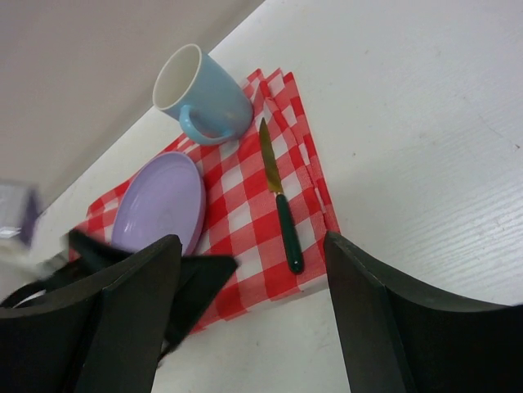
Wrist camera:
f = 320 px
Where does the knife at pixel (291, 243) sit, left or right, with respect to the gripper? right
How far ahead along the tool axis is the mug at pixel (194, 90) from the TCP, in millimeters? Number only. 216
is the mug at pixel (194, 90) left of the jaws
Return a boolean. true
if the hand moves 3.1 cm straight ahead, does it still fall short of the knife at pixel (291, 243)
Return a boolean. true
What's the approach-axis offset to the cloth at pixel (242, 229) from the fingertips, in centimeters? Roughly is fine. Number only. 12
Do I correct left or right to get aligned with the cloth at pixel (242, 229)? left
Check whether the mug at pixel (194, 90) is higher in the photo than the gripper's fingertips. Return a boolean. true
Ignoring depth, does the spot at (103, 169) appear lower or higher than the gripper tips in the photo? higher
